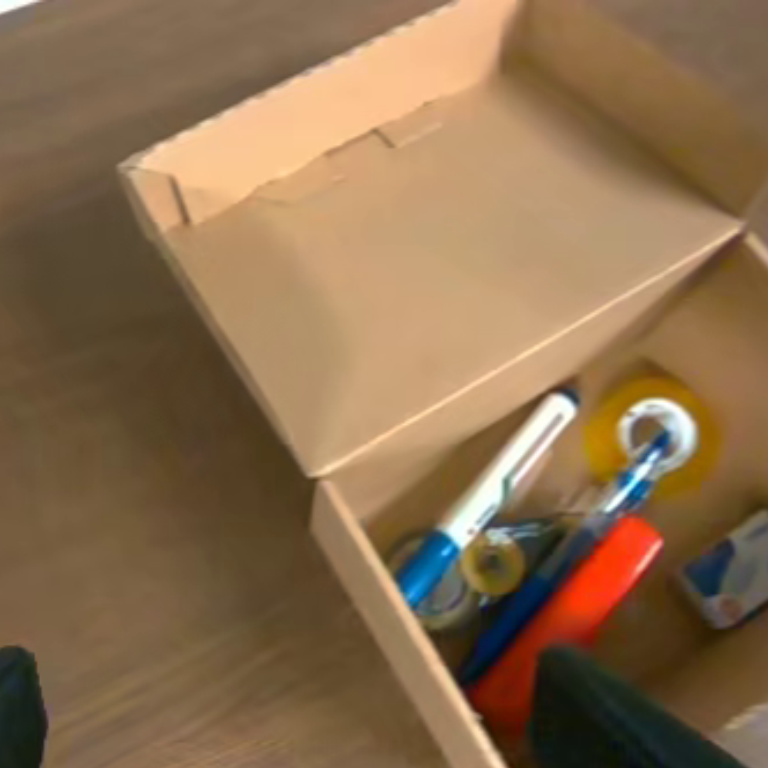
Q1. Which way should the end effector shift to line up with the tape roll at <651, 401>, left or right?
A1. right

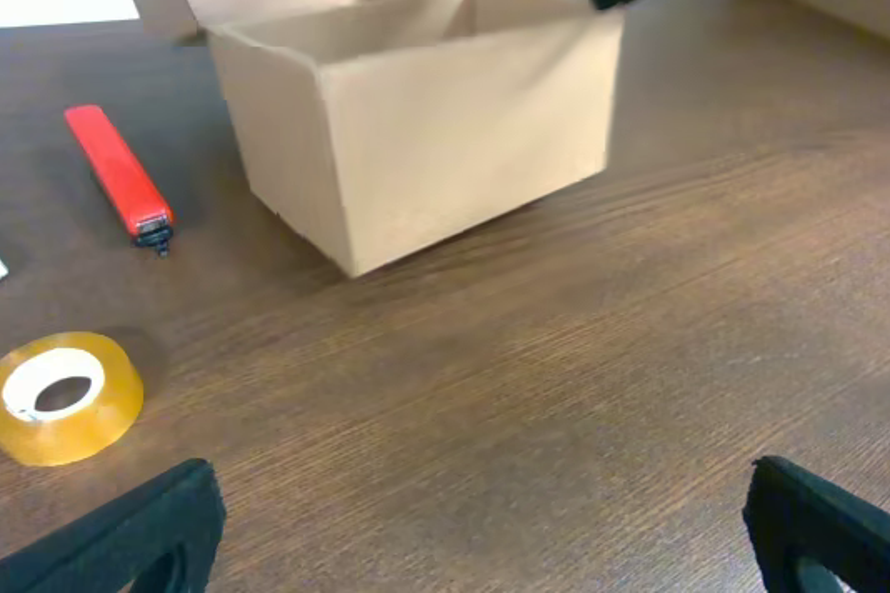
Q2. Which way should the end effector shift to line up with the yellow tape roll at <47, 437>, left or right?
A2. left

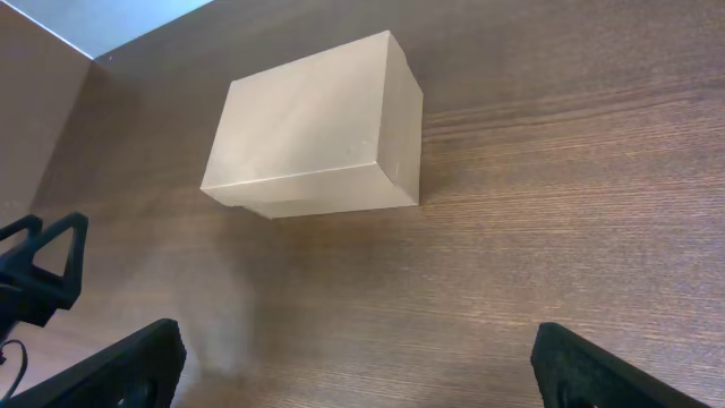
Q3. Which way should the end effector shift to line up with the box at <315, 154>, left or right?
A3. left

